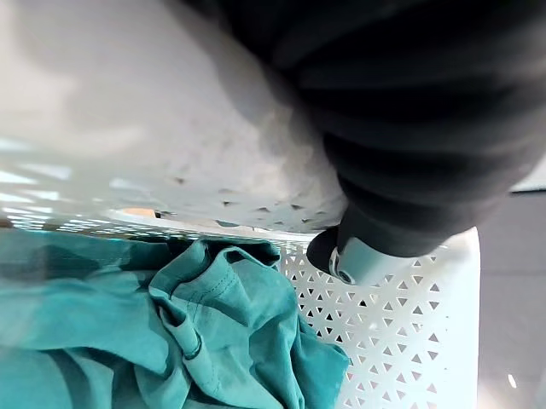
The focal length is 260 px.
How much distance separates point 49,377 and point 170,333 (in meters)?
0.05

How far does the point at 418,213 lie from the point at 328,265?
0.05m

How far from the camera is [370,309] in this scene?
0.638 feet

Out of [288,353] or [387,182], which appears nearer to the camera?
[387,182]

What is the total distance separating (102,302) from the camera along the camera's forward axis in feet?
0.41

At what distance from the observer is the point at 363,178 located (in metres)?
0.07

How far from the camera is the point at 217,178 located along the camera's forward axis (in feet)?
0.21

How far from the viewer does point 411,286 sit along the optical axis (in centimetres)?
17.7

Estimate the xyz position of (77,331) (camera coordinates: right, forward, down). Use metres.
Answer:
(-0.091, 0.116, 0.053)

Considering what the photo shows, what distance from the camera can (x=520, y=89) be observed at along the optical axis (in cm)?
4.2

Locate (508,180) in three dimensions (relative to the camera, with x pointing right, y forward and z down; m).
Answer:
(0.052, 0.059, -0.007)

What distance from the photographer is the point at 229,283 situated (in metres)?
0.16

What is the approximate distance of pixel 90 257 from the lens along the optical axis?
0.434ft

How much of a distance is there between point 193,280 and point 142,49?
0.13 meters

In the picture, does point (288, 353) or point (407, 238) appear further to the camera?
point (288, 353)

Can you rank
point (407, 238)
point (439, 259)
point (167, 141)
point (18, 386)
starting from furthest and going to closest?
point (439, 259)
point (18, 386)
point (407, 238)
point (167, 141)

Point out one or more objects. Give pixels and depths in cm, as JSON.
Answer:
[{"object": "teal garment", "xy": [171, 340], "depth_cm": 13.1}]

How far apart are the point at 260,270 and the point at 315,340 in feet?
0.24
